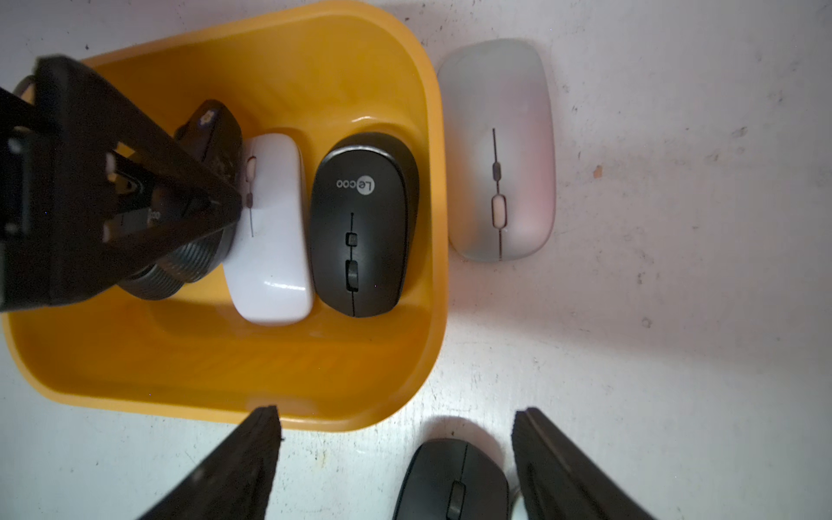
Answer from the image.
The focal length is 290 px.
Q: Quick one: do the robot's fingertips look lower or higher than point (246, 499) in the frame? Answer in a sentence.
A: In the frame, the robot's fingertips appear higher than point (246, 499).
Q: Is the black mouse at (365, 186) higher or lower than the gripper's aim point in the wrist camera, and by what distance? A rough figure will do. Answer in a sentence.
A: That's 0.05 m up, gripper frame.
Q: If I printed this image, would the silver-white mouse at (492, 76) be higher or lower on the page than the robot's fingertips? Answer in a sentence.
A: The silver-white mouse at (492, 76) is higher in the image.
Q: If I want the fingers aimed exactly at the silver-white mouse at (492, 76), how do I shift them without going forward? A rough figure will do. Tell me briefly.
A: About 0.05 m right and 0.10 m up.
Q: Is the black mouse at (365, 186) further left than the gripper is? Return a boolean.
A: true
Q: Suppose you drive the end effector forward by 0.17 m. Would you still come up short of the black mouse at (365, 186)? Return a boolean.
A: false
